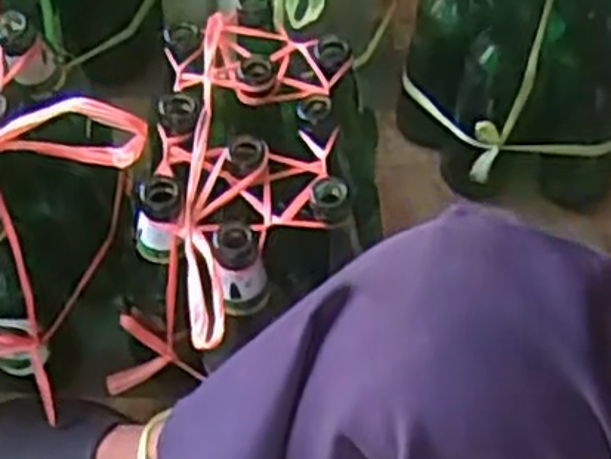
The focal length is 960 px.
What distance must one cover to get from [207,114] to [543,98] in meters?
0.36

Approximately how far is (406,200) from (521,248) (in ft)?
1.88

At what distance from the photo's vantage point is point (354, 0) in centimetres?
95.1

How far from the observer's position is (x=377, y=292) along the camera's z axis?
1.173ft

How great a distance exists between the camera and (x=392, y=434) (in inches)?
13.66

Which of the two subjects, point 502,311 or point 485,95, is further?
point 485,95

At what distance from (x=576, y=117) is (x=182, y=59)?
1.289 ft

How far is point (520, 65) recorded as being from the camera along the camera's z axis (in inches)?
32.23

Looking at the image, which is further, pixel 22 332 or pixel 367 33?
pixel 367 33

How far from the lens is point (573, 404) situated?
0.33 meters

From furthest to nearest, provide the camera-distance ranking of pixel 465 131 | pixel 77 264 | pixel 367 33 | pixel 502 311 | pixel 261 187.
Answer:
1. pixel 367 33
2. pixel 465 131
3. pixel 77 264
4. pixel 261 187
5. pixel 502 311

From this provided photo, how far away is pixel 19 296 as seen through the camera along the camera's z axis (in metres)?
0.69

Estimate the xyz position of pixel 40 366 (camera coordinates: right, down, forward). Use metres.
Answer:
(-0.205, 0.106, 0.743)

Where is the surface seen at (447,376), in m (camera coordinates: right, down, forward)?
(0.048, 0.050, 0.330)

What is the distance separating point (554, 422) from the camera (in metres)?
0.33

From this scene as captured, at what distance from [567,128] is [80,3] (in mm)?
463

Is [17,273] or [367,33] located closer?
[17,273]

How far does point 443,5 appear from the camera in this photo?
0.85 metres

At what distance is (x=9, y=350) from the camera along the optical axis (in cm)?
73.0

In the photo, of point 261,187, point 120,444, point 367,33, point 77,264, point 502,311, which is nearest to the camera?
point 502,311

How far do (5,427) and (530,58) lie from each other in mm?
520

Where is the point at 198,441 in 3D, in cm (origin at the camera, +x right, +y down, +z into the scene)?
(-5.8, 11.5, 52.4)

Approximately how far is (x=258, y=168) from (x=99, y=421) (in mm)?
255
